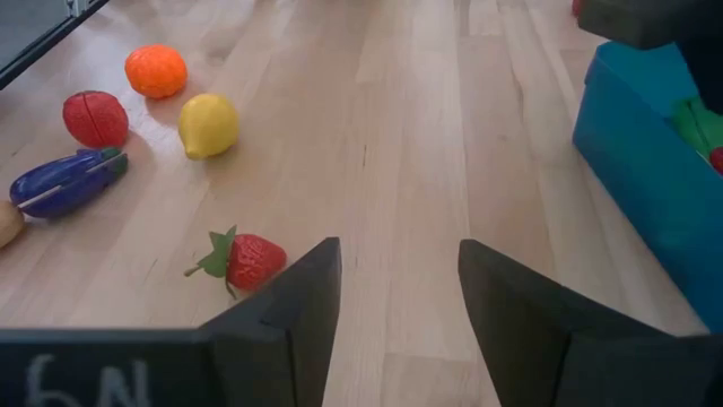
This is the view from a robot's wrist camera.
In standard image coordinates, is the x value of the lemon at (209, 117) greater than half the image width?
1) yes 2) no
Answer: 2
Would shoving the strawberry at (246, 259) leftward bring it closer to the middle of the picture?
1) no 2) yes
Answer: 1
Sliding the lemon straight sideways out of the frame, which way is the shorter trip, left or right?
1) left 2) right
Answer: 1
